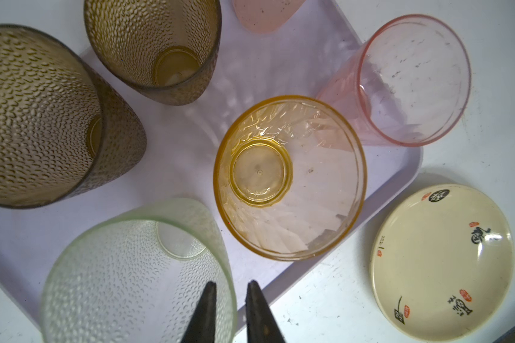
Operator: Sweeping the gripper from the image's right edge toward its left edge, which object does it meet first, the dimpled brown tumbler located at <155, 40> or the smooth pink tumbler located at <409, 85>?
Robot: the smooth pink tumbler
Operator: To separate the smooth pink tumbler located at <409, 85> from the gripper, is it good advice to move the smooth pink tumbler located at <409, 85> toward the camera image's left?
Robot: no
